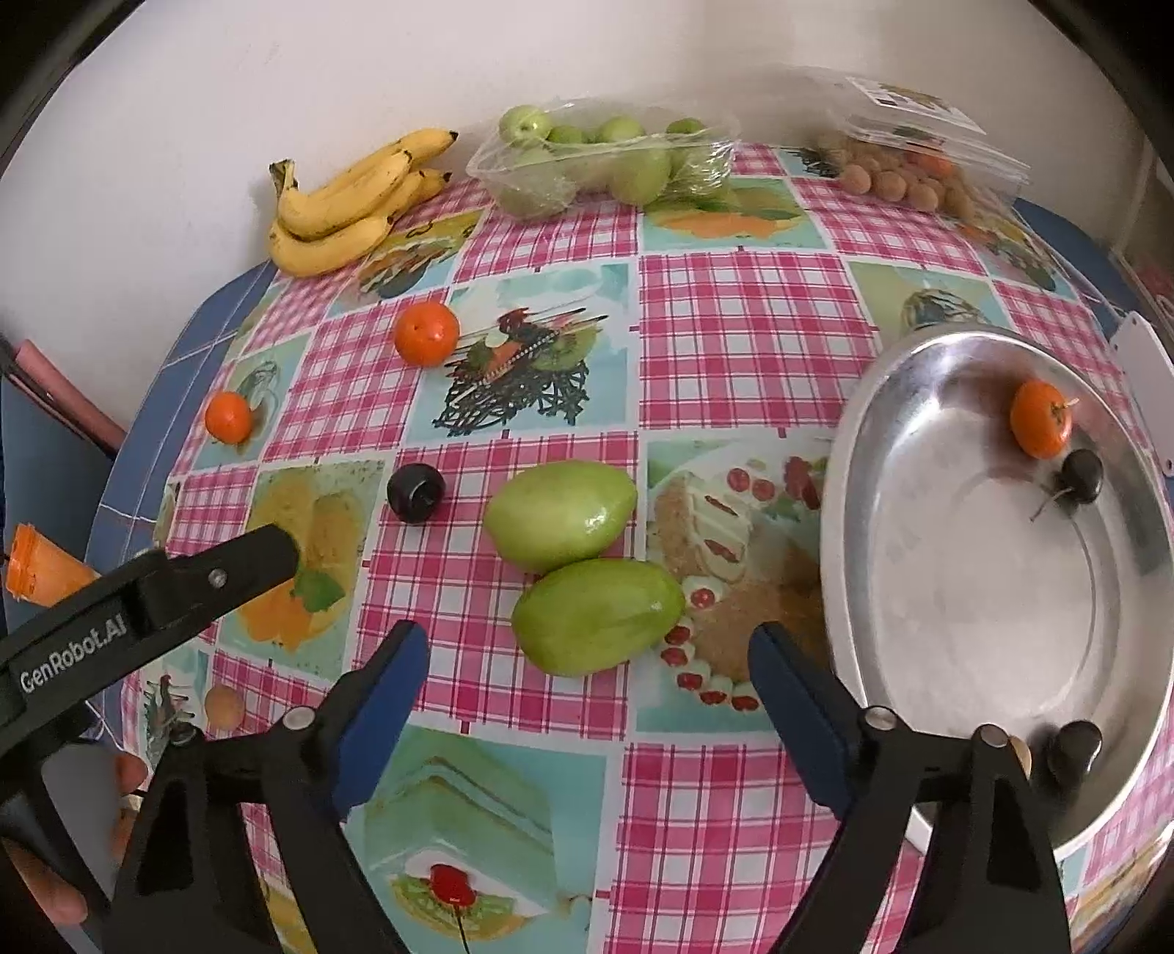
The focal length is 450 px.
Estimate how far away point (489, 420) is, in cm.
21.2
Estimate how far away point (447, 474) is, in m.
0.20
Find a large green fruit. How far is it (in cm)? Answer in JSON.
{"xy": [593, 614], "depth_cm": 13.3}
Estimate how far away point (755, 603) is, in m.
0.15
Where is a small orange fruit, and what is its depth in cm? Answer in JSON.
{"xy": [425, 326], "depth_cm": 21.5}
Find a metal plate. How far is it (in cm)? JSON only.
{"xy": [960, 558], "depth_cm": 13.6}
